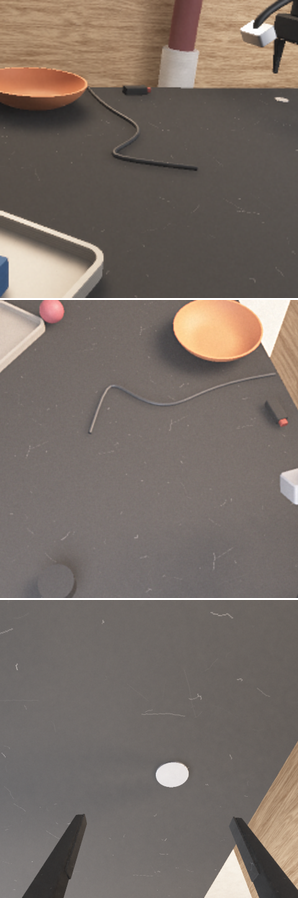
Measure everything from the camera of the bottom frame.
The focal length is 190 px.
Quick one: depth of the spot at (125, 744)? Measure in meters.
0.130 meters
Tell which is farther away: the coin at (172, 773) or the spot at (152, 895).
The spot at (152, 895)
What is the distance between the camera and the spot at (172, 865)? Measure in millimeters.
222 millimeters
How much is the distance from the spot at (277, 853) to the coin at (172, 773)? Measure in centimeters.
64.4 centimeters
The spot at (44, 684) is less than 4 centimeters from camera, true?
No
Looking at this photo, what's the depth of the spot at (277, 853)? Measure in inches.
22.8 inches
